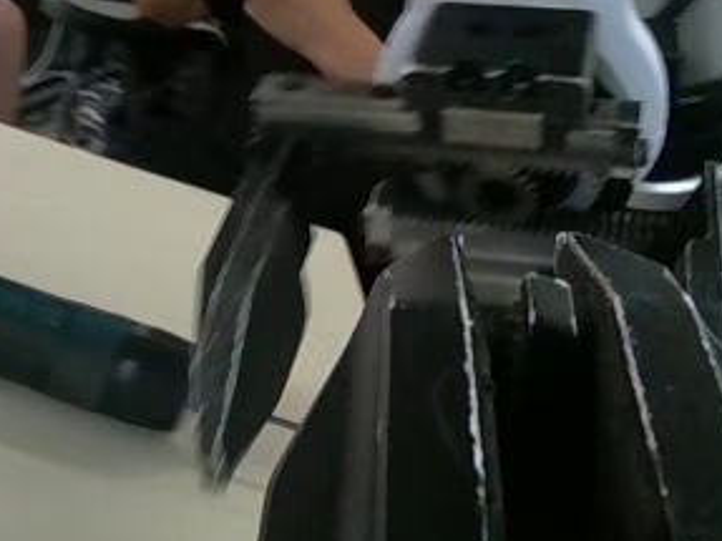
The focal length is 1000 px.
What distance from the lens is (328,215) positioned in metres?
0.209

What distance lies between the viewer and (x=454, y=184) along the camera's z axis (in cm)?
19.5

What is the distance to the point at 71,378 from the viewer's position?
15.56 inches

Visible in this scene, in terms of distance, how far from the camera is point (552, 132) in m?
0.180

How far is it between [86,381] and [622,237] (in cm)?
25.9

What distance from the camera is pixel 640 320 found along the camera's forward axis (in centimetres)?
7.2

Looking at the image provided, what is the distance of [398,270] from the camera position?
79 mm

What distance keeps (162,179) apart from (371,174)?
483mm

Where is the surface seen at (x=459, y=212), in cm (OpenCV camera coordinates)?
(1.9, -1.2, 19.7)

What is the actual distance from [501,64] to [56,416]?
275 millimetres

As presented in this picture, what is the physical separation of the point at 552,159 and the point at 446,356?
0.121 meters

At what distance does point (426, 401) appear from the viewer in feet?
0.215

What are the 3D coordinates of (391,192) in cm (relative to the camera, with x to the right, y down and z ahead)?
(0.6, -1.6, 20.1)

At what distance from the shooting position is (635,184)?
194mm

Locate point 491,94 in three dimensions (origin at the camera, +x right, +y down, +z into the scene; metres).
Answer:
(0.024, -0.033, 0.183)

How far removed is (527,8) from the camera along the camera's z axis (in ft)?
0.651
